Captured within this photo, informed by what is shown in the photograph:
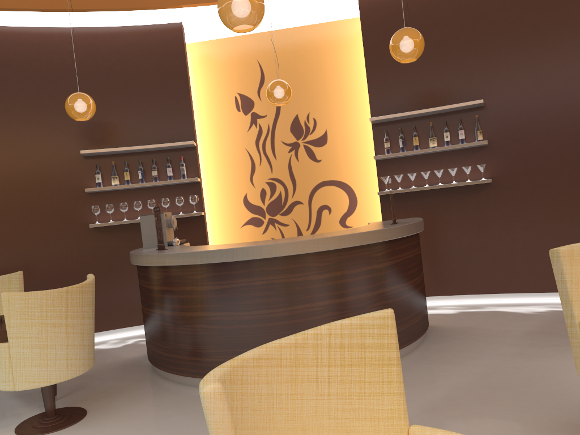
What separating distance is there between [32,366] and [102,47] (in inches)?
166

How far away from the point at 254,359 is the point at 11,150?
5.58 m

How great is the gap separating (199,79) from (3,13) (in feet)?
8.01

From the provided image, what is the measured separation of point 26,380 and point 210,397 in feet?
9.45

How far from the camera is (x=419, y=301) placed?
4.46 meters

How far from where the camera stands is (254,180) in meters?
7.04

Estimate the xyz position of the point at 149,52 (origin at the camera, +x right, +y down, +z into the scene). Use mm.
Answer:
(-1743, -2046, 6247)

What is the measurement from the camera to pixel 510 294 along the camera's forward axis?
5777 mm

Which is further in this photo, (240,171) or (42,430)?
(240,171)

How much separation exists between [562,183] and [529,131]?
2.18 ft

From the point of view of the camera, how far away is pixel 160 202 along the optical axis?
241 inches

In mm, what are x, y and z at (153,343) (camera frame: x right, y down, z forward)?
(-1190, 1100, 4386)

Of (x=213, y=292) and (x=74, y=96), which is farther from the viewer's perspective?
(x=74, y=96)

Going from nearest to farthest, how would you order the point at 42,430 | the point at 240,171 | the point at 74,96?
the point at 42,430
the point at 74,96
the point at 240,171

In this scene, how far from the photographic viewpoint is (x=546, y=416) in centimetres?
288

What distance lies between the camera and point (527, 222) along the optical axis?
5557mm

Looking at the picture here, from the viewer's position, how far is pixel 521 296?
5.73 metres

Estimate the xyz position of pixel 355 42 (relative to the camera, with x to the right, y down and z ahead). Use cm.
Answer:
(90, -237, 681)

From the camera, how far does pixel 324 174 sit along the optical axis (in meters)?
6.92

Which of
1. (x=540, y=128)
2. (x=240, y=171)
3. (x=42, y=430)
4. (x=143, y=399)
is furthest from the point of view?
(x=240, y=171)

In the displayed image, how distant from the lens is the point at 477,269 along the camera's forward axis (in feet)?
19.1

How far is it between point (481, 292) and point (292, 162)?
2.96m

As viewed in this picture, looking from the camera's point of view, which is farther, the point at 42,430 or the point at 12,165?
the point at 12,165
